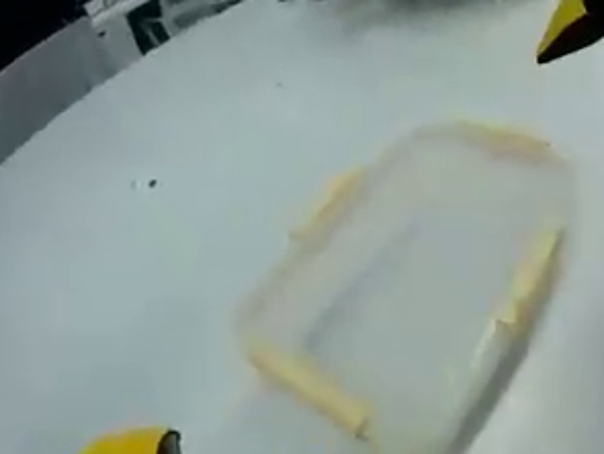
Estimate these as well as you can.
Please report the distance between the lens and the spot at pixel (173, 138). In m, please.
Around 0.526 metres.
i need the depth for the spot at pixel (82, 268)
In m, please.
Around 0.395 metres.
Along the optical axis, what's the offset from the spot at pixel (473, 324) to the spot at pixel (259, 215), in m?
Around 0.130 metres.
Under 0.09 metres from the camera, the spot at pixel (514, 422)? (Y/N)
N.
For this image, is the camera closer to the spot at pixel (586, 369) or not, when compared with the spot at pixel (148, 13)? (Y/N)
Y.
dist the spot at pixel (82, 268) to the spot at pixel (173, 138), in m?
Around 0.206 metres.
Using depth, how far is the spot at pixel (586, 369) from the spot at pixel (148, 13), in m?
Around 3.188 metres.
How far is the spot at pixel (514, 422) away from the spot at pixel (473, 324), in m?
Around 0.063 metres.
